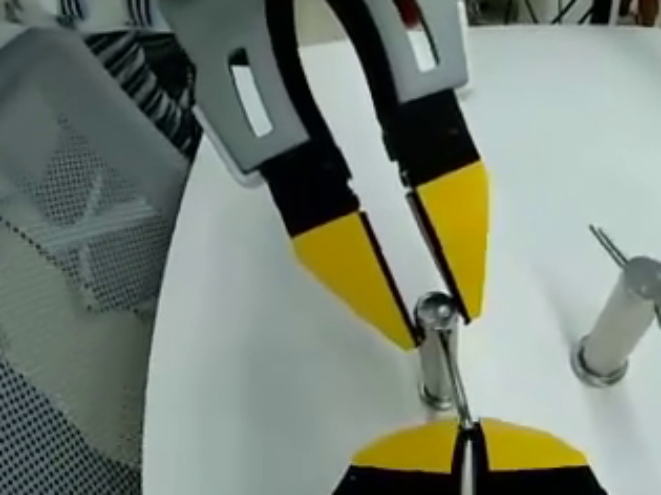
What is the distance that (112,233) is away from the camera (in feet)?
0.876

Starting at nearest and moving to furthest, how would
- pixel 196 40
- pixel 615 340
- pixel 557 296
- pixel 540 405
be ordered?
pixel 196 40
pixel 615 340
pixel 540 405
pixel 557 296

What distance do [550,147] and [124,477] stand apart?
340mm

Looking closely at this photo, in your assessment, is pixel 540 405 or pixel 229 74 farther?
pixel 540 405

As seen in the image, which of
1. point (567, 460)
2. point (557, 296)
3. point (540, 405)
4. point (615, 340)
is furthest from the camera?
point (557, 296)

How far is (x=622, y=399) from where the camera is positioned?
0.152 meters

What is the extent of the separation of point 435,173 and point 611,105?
0.894 ft

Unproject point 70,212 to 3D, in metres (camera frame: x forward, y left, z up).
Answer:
(0.245, 0.167, 0.018)

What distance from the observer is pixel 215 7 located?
4.48 inches

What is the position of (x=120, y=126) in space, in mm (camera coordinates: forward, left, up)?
(283, 153, 80)

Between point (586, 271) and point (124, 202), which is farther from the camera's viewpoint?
point (124, 202)

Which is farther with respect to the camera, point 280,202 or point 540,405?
point 540,405

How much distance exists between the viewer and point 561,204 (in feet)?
0.760

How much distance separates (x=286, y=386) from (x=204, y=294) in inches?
2.97

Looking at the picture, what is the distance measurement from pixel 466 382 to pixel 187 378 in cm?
13.2

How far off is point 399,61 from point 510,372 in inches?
5.35

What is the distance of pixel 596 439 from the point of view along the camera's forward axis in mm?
145

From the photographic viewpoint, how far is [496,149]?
0.274 metres

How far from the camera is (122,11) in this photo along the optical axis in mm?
161

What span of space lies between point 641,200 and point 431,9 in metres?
0.199

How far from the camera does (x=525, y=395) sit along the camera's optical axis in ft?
0.547

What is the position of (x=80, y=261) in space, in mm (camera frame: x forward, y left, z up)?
(245, 157, -10)

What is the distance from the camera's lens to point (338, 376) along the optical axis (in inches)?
7.58
